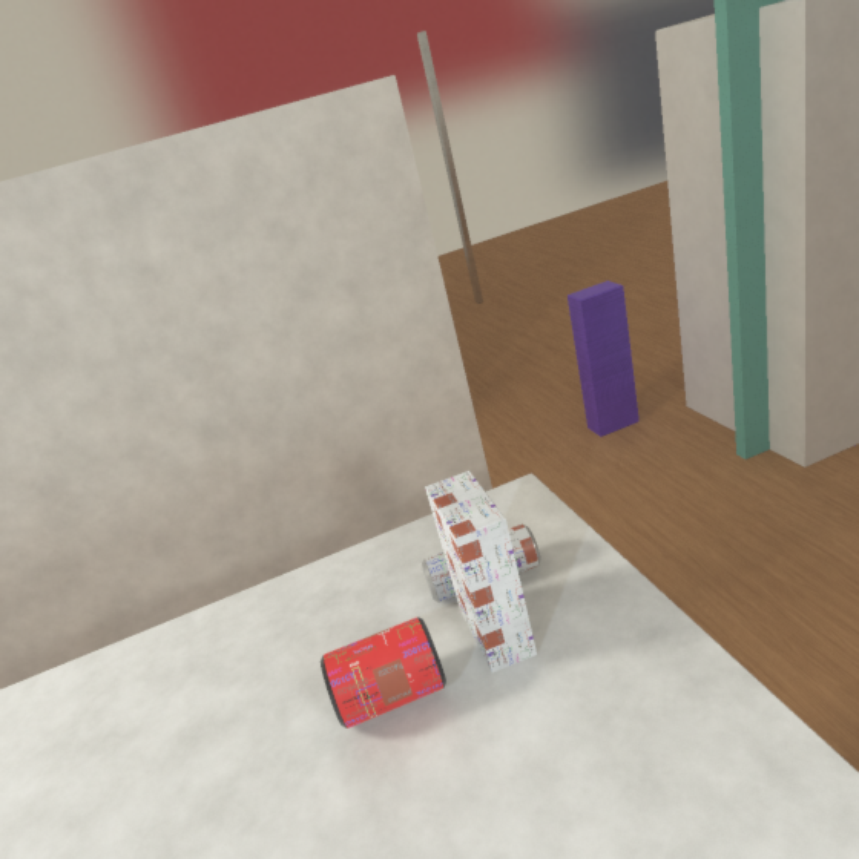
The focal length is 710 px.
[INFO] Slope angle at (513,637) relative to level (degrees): 90
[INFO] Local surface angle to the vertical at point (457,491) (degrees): 90
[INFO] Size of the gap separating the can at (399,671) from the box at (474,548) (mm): 47
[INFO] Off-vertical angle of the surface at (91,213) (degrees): 0
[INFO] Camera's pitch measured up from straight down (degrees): 64
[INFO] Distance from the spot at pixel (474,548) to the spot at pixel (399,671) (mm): 141
